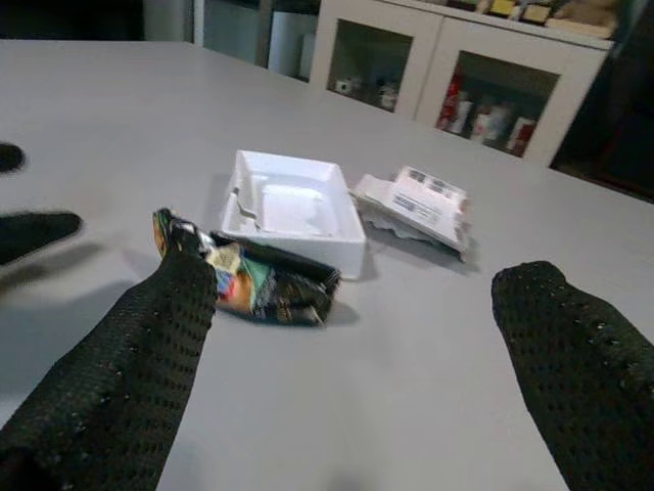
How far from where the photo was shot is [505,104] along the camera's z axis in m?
1.047

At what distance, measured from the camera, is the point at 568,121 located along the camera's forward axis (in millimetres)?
901

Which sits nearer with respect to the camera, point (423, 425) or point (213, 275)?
point (213, 275)

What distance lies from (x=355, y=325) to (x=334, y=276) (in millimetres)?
42

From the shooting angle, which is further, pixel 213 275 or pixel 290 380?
pixel 290 380

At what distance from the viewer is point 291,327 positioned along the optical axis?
0.250 metres

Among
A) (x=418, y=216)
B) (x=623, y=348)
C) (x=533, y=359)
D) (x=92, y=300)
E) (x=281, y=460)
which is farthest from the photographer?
(x=418, y=216)

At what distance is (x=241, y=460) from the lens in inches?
7.02

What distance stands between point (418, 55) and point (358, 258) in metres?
0.891

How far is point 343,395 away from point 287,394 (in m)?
0.030

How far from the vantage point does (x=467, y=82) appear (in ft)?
3.452

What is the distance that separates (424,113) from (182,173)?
823 millimetres

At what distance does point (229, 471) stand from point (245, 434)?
1.8 cm

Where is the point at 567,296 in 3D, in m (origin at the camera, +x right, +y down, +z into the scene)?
(0.046, 0.010, 0.078)

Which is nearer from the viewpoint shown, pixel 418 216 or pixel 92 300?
pixel 92 300

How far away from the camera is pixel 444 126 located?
1086 mm

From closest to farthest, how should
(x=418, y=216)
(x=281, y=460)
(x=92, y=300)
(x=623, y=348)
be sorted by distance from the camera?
(x=623, y=348)
(x=281, y=460)
(x=92, y=300)
(x=418, y=216)

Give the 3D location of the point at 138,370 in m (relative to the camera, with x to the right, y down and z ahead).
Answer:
(-0.029, 0.020, 0.064)

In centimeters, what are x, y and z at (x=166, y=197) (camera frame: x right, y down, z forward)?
(-13.6, -3.9, 35.1)

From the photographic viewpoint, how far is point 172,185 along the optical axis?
0.371 meters

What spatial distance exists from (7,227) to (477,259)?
336 millimetres

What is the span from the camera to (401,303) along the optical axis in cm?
29.1

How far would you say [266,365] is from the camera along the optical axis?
22.3 centimetres
